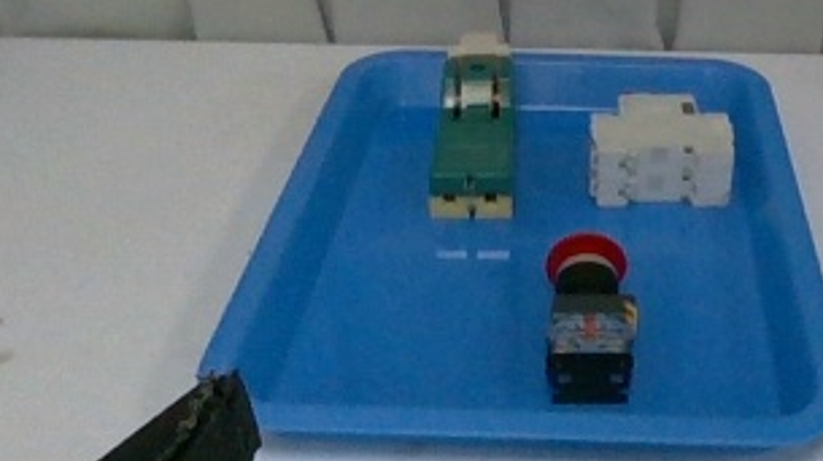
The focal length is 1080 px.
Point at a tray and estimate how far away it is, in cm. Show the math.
Position in the image: (379, 319)
Edges: (260, 242), (816, 256)
Span in the image = sqrt((816 - 260)^2 + (256 - 242)^2) = 556 px
True span: about 26.5 cm
Distance from the camera = focal length * true span / span in the image = 1080 * 26.5 / 556 = 51.5 cm
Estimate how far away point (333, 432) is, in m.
0.427
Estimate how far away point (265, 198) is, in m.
0.604
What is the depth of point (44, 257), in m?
0.554
